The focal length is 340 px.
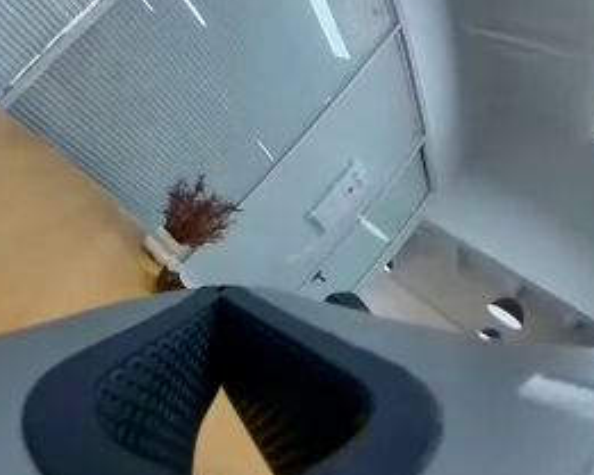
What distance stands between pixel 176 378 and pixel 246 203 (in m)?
1.634

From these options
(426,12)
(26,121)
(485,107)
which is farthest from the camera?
(485,107)

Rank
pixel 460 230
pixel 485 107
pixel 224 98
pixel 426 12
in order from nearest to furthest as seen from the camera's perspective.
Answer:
1. pixel 224 98
2. pixel 426 12
3. pixel 485 107
4. pixel 460 230

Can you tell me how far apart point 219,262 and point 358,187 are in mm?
1060

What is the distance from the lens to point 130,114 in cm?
104.6

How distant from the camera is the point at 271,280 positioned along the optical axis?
7.471 ft

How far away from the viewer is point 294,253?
2258 mm

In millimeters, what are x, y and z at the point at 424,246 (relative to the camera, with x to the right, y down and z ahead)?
(1528, 150, 4276)

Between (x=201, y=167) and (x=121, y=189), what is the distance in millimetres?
348

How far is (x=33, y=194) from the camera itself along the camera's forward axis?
521 millimetres

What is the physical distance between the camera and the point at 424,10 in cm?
181.5

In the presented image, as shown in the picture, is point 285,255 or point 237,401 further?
point 285,255

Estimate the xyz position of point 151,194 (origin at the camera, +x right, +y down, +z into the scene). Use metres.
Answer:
(-0.579, -0.154, 1.301)

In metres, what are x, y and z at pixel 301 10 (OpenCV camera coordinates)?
(0.055, -0.942, 1.246)

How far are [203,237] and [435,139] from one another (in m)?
2.408

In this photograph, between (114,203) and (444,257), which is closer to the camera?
(114,203)

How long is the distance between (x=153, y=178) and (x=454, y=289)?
4.321 m

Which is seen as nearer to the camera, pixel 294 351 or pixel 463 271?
pixel 294 351

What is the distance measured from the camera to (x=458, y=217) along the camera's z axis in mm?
3247

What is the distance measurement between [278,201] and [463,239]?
2.097 m

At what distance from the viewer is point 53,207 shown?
1.857 feet

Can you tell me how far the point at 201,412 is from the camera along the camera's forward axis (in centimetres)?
11.2

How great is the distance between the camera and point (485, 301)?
4.383m
